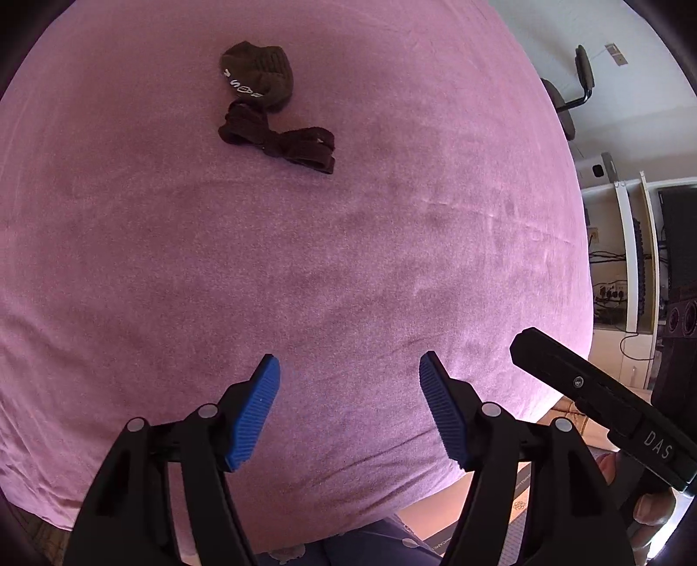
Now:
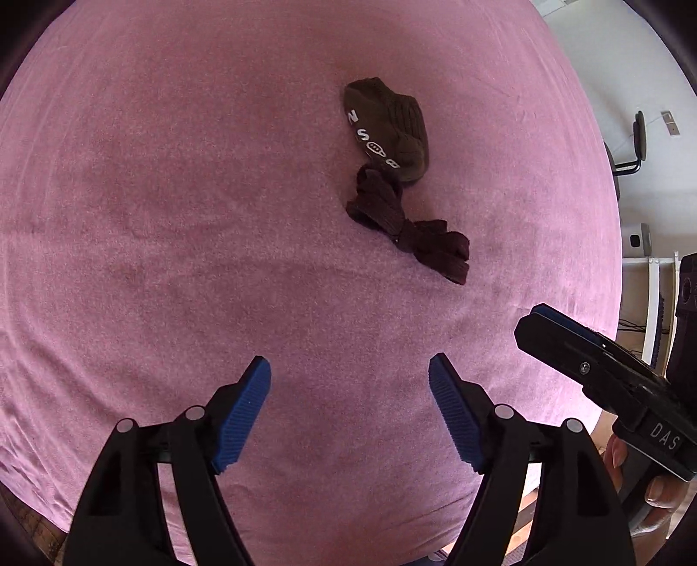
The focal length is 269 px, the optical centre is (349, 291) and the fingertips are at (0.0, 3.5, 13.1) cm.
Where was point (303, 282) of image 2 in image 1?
[190, 197]
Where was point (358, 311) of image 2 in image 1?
[237, 211]
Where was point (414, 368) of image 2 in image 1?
[309, 264]
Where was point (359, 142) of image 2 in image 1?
[233, 90]
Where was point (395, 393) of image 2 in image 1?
[293, 290]
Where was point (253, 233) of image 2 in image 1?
[153, 171]
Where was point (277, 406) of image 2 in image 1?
[179, 313]
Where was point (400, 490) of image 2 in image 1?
[337, 414]
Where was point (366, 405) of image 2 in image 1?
[264, 305]
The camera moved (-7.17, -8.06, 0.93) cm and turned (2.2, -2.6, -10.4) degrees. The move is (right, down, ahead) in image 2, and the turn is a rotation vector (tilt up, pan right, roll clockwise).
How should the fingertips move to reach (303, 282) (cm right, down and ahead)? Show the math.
Match in image 1: (190, 197)
Lens distortion: too large to triangulate
Depth by eye: about 17.3 cm
Right of the camera = (x - centre x) * depth / focal length = (303 - 349) * 17.3 / 269 = -3.0 cm
Down from the camera = (y - centre y) * depth / focal length = (282 - 291) * 17.3 / 269 = -0.6 cm
From the fingertips = (right, down, depth) - fingertips = (-3.0, -0.6, 17.3) - (0.0, 3.5, 13.1) = (-3.0, -4.1, 4.2) cm
Is that point where the fingertips would close? no
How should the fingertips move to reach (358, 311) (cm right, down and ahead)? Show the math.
Match in image 1: (237, 211)
Lens distortion: too large to triangulate
Depth by eye: about 18.7 cm
Right of the camera = (x - centre x) * depth / focal length = (358 - 349) * 18.7 / 269 = 0.6 cm
Down from the camera = (y - centre y) * depth / focal length = (311 - 291) * 18.7 / 269 = 1.4 cm
From the fingertips = (right, down, depth) - fingertips = (0.6, 1.4, 18.7) - (0.0, 3.5, 13.1) = (0.6, -2.1, 5.6) cm
Is that point where the fingertips would close? no
